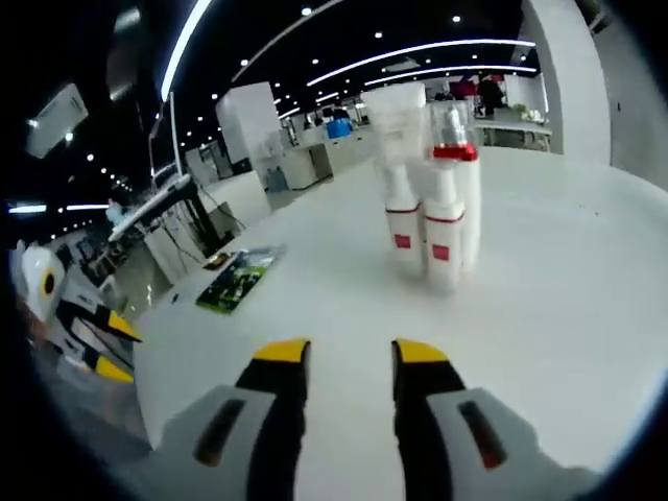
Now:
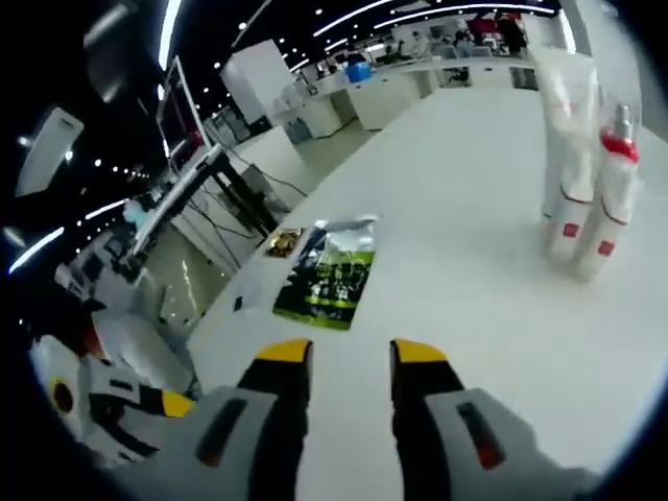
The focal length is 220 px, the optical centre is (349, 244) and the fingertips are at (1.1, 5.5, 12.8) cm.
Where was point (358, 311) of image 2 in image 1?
[241, 304]
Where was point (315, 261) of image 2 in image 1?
[232, 273]
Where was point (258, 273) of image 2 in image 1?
[194, 280]
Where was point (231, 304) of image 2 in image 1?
[170, 299]
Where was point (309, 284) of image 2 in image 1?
[223, 287]
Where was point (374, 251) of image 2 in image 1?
[268, 267]
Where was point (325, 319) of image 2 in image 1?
[223, 308]
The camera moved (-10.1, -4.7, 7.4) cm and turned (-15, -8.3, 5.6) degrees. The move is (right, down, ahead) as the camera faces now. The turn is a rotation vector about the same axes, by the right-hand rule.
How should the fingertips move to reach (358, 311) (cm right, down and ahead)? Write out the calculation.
Match in image 1: (241, 304)
Lens distortion: too large to triangulate
Depth ≈ 20.7 cm
Right of the camera ≈ 0.9 cm
Down from the camera ≈ 6.5 cm
Offset = (right, down, depth) - fingertips = (0.9, 6.5, 20.7) - (1.1, 5.5, 12.8) = (-0.2, 1.0, 7.9) cm
Would closing now pinch that exact spot? no
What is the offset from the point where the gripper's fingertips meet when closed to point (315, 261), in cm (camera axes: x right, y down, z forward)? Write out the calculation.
Match in image 1: (232, 273)
Lens distortion: too large to triangulate
Depth ≈ 28.3 cm
Right of the camera = (x - centre x) * depth / focal length = (315 - 349) * 28.3 / 220 = -4.4 cm
Down from the camera = (y - centre y) * depth / focal length = (261 - 244) * 28.3 / 220 = 2.2 cm
Offset = (right, down, depth) - fingertips = (-4.4, 2.2, 28.3) - (1.1, 5.5, 12.8) = (-5.5, -3.3, 15.5) cm
Would closing now pinch that exact spot? no
